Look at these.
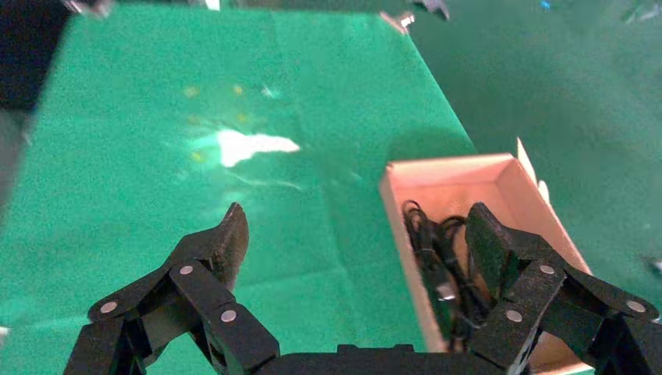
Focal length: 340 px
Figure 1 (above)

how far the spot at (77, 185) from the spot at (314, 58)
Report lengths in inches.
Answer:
~15.9 in
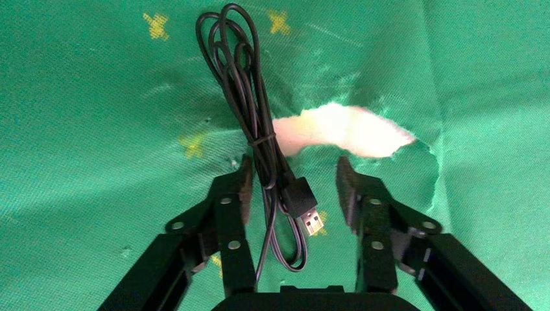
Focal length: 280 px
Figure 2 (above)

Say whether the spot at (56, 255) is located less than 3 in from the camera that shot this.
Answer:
no
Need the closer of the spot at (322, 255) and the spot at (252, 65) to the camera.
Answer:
the spot at (252, 65)
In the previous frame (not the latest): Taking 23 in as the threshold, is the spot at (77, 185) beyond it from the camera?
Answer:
no
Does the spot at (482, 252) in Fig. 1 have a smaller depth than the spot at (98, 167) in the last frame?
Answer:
yes
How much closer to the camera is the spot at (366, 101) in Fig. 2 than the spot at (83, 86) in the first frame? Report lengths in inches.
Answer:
12.0 in
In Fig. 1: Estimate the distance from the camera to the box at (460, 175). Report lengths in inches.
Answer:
~18.0 in
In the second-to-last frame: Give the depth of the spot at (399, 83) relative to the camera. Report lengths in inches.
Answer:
~23.5 in
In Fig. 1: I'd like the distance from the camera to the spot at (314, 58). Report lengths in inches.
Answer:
~23.6 in
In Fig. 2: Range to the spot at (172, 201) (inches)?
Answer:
~6.4 in
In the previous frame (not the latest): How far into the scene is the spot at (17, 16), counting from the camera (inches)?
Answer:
~22.0 in
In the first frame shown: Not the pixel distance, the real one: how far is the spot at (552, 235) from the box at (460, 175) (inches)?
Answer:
~5.1 in
